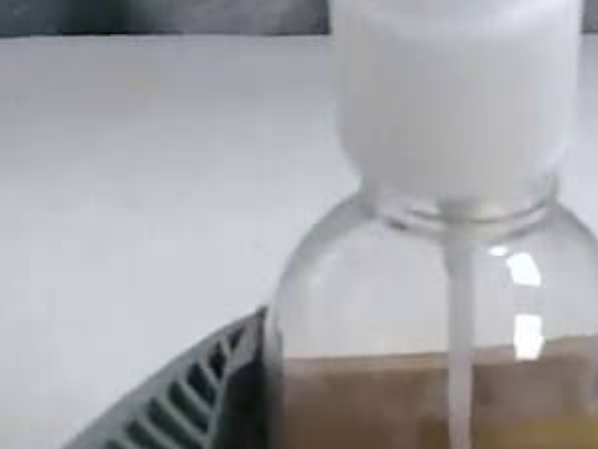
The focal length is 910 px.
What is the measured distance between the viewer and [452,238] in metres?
0.097

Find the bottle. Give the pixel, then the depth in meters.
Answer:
(443,375), 0.098 meters

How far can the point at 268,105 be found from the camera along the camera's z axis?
316 millimetres

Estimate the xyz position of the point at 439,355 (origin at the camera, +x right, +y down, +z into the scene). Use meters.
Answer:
(0.015, 0.014, 0.097)

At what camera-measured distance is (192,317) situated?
24.4 centimetres

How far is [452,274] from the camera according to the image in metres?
0.096

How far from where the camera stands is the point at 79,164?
0.965ft

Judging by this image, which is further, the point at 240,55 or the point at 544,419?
the point at 240,55

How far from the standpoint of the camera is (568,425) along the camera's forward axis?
3.95 inches

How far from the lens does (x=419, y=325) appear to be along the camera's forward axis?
0.319 ft

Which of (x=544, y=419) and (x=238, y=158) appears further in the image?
(x=238, y=158)

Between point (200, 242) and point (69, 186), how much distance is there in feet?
0.165

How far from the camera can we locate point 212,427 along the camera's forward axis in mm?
102

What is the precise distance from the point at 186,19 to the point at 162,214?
3.61 inches

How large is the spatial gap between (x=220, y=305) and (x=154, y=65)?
4.79 inches

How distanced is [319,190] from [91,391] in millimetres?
95

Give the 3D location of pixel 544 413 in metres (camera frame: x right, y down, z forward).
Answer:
(0.027, 0.021, 0.100)

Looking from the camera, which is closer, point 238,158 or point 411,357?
point 411,357
